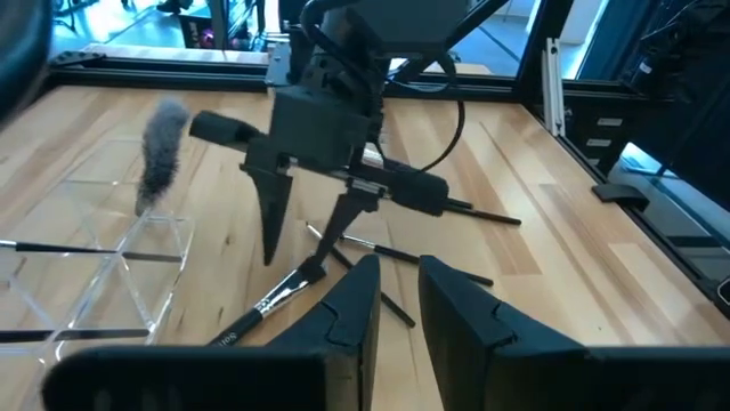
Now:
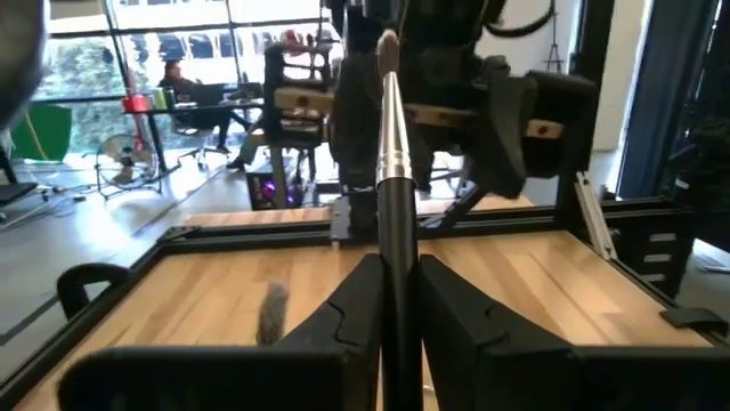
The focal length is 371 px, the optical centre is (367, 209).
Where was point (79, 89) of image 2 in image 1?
out of view
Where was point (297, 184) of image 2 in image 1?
[242, 38]
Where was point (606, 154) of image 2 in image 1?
[571, 48]
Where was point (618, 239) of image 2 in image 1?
[569, 119]
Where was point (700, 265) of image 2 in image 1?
[624, 165]
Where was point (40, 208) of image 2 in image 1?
out of view
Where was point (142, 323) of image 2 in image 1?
[25, 155]
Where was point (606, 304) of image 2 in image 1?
[543, 175]
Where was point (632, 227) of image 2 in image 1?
[584, 110]
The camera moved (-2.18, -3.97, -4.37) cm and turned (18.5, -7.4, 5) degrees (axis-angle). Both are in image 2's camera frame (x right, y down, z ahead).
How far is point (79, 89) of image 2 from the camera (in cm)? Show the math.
In image 1: out of view, so can't triangulate
Estimated depth ~ 363.0 cm
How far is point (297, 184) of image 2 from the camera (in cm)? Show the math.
In image 1: (242, 38)
Lens distortion: small
Without the rotation = (242, 38) rotated by (-18.5, 7.4, -5) degrees = (294, 180)
Shift in y = 180 - 184 = -4 px, too small to triangulate
Estimated depth ~ 242.3 cm
